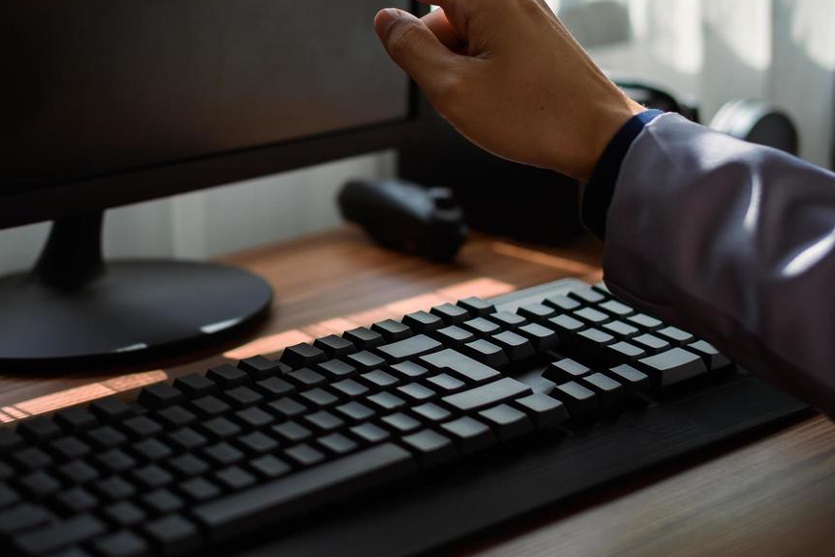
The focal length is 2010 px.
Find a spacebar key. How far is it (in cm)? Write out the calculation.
Pixel: (302, 491)
Edges: (200, 523), (410, 455)
Size in the image = √((410 - 200)² + (523 - 455)²) = 221 px
Physical size ≈ 10.0 cm
Distance = focal length × physical size / size in the image = 2010 × 10.0 / 221 = 91.0 cm
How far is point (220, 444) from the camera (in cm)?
94.4
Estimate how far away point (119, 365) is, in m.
1.157
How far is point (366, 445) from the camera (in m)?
0.948
